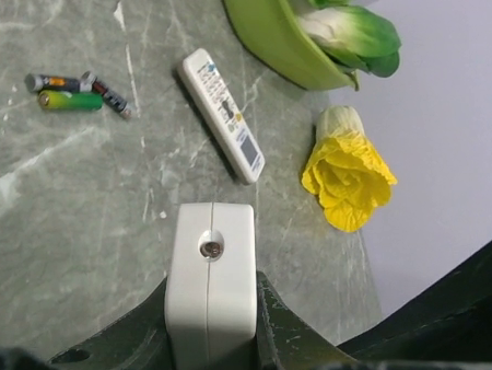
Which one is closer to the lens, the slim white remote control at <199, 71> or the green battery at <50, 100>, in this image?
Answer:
the green battery
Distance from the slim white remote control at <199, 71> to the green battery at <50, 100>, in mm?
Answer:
around 165 mm
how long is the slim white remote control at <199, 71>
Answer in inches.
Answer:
around 5.0 in
